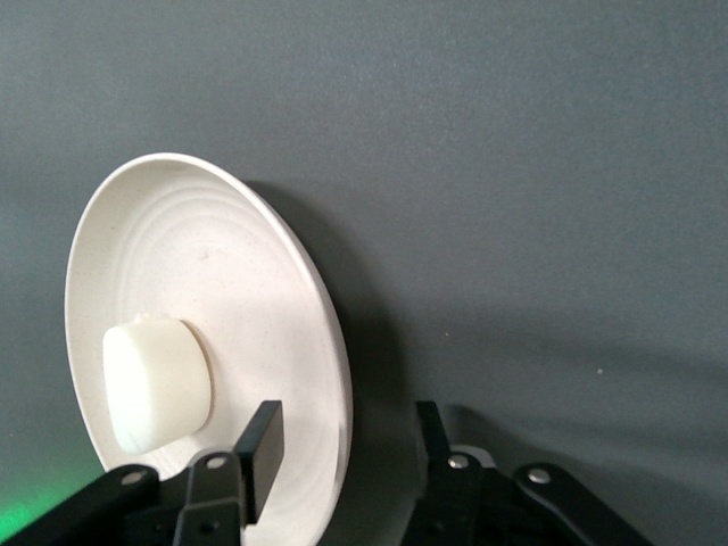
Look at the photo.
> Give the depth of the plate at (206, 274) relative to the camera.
Around 22.0 centimetres
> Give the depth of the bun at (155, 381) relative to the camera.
Around 20.1 centimetres
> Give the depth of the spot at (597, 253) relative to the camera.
Around 13.5 centimetres
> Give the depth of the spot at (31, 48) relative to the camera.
Around 28.7 centimetres
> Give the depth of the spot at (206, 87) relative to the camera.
Around 21.2 centimetres
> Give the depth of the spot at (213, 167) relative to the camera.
Around 17.5 centimetres
